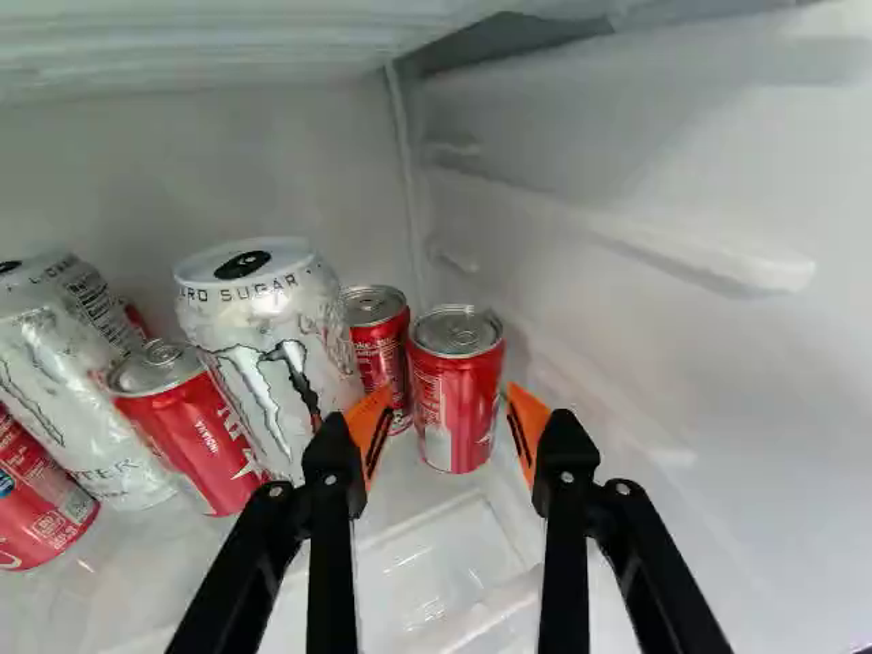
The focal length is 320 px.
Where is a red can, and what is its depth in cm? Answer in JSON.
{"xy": [455, 341], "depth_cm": 17.7}
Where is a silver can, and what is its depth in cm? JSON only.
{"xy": [259, 305], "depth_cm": 11.8}
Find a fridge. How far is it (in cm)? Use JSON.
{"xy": [634, 177], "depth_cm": 12.8}
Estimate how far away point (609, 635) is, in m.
0.233
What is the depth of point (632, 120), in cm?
12.2
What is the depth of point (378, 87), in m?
0.269
